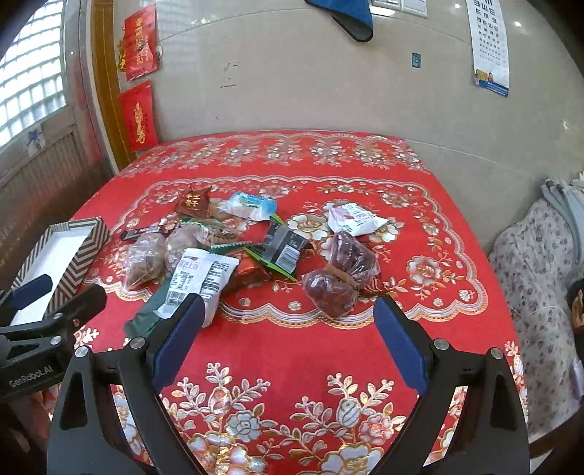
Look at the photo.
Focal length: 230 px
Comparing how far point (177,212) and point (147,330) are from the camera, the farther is point (177,212).
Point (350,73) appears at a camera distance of 48.9 cm.
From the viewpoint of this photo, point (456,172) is 60.4 cm away.
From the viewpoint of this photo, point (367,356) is 16.6 cm away.
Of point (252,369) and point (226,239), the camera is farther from point (226,239).
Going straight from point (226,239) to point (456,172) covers 78.7 cm.
